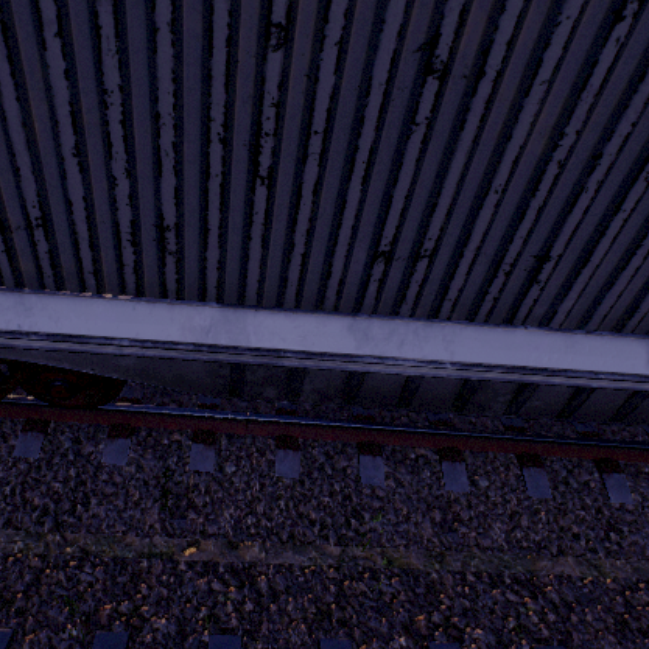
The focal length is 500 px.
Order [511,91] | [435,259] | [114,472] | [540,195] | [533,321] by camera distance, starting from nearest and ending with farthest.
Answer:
[511,91] → [540,195] → [435,259] → [533,321] → [114,472]

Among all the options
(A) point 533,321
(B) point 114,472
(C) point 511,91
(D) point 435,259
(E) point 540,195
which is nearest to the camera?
(C) point 511,91

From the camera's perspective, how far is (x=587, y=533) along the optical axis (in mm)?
4864

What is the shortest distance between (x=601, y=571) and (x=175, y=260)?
172 inches

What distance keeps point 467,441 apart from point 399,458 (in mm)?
702

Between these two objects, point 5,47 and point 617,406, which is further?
point 617,406

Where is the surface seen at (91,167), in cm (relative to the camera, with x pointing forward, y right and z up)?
(274, -139, 93)

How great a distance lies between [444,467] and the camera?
4.93 meters

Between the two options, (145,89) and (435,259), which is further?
(435,259)

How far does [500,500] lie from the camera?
4.88m

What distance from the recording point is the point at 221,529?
13.8 feet

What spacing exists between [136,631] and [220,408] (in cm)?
193

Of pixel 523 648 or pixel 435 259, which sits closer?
pixel 435 259

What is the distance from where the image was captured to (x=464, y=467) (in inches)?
196

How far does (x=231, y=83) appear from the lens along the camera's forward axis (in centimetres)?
250

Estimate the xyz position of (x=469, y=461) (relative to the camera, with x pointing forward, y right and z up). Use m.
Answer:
(5.06, 1.33, -1.27)

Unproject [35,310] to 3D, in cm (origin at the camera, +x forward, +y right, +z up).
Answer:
(325, -203, 10)

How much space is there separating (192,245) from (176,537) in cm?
245

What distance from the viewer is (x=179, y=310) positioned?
343cm

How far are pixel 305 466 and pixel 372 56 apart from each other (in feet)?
11.4

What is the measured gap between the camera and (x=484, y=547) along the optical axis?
15.0 feet

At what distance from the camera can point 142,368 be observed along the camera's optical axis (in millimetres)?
3768

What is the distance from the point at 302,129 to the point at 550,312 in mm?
2293
